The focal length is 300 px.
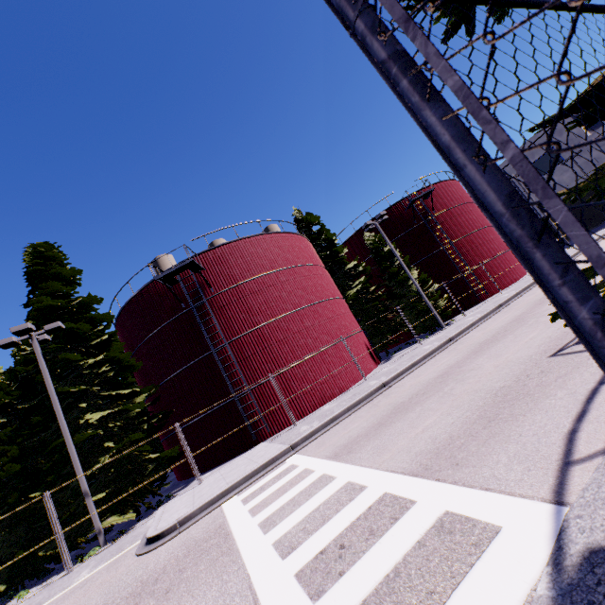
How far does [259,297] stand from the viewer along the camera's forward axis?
19578mm

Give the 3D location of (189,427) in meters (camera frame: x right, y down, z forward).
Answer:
(-6.93, 7.69, 18.56)

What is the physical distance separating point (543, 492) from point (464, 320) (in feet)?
64.8

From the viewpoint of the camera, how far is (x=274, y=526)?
20.3ft

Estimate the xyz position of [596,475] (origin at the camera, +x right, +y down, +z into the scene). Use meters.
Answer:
(3.05, 1.80, 3.14)

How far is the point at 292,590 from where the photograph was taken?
4.00 metres

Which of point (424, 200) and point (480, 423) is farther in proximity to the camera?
point (424, 200)

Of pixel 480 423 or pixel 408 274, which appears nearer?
pixel 480 423

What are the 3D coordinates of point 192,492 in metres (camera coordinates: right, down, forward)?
(-4.71, 8.15, 12.95)

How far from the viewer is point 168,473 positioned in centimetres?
3200

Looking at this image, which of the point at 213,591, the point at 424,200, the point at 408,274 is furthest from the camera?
the point at 424,200

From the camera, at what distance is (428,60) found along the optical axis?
0.58 m

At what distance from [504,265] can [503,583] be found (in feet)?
105

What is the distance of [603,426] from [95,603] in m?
11.1

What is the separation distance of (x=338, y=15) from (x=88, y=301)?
22127mm

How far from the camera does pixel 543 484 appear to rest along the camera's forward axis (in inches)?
136

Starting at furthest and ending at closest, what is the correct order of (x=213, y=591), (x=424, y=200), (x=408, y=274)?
(x=424, y=200) > (x=408, y=274) > (x=213, y=591)

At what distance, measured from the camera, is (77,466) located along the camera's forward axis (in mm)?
12992

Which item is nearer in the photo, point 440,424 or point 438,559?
point 438,559

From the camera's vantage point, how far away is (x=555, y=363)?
643 centimetres

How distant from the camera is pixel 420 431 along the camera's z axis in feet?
22.4

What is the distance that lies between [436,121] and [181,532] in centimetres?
1199

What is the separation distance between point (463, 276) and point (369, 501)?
1055 inches
